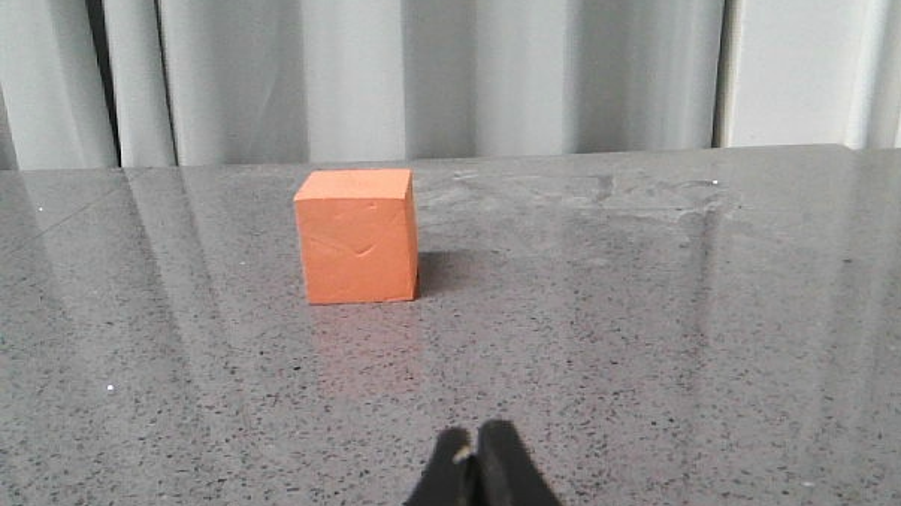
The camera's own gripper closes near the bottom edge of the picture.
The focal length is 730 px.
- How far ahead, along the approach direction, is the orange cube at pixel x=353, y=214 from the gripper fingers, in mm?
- 285 mm
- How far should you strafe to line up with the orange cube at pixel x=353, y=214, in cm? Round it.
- 7 cm to the left
